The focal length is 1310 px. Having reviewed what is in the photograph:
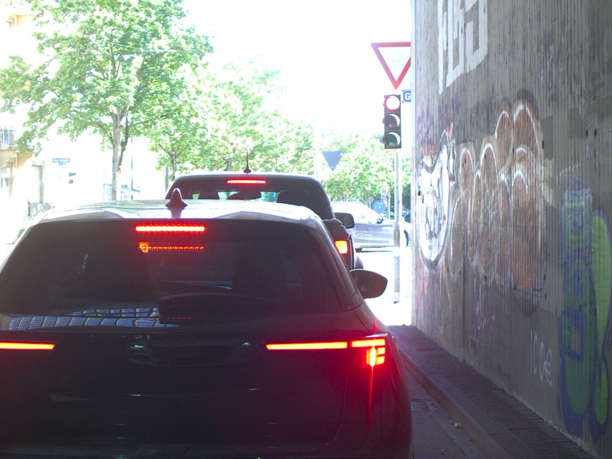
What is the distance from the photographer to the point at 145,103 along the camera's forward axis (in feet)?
175

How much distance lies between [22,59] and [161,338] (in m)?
61.5

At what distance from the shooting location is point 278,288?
4613 millimetres

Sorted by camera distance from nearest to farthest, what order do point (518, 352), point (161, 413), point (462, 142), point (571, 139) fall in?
point (161, 413) → point (571, 139) → point (518, 352) → point (462, 142)

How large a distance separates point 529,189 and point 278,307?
17.1 ft

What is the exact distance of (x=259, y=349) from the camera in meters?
4.29

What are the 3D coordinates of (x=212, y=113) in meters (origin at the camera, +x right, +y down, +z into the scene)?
(-4.22, -5.18, 58.69)

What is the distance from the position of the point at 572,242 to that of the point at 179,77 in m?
49.3

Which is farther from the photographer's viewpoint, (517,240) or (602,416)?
(517,240)

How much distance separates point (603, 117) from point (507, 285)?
3217 mm

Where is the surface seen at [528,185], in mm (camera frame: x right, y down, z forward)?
(1612, -318, 9491)

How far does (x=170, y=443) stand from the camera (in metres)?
4.29

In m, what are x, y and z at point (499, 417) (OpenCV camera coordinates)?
(1.35, 1.30, 9.15)

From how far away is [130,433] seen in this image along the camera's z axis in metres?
4.32

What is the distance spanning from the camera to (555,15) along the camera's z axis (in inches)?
332

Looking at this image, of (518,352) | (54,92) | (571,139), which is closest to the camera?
(571,139)

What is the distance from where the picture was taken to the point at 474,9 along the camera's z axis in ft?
38.9

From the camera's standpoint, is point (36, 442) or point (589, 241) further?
point (589, 241)

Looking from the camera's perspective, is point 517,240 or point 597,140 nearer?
point 597,140

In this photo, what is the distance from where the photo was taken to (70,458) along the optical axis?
170 inches

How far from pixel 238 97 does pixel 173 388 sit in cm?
6281

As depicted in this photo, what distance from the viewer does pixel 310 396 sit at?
4383 mm

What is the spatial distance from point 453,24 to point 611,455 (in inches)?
274
